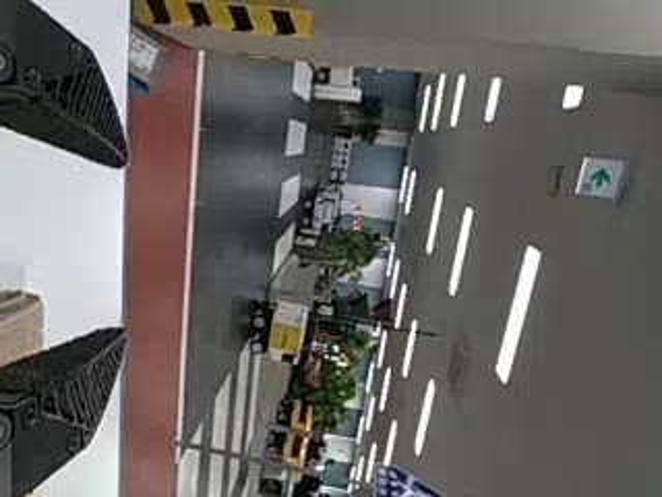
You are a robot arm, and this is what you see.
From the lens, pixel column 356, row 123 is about 14803 millimeters away.
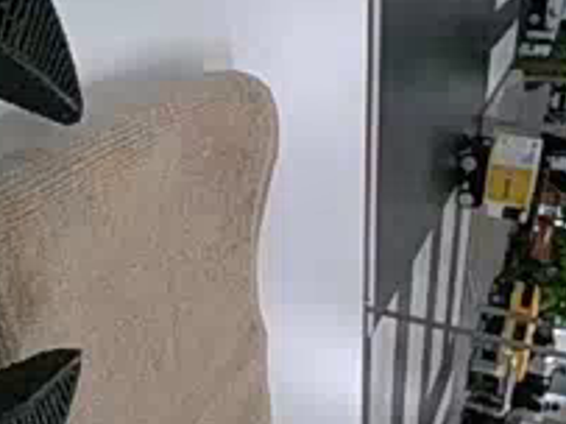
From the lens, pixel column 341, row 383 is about 610 millimeters away.
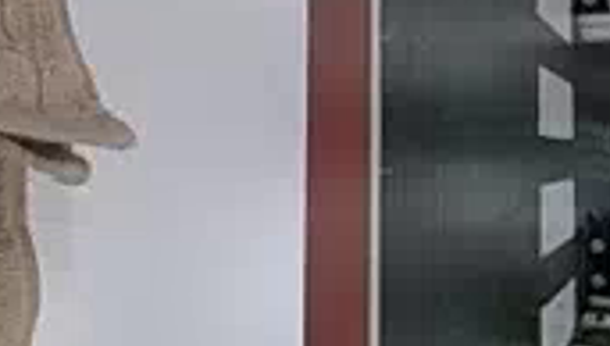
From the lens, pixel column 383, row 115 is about 3189 millimeters away.
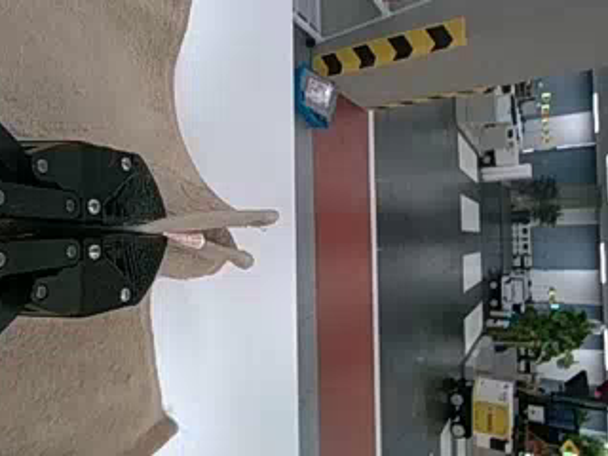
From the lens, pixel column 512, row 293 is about 8518 millimeters away.
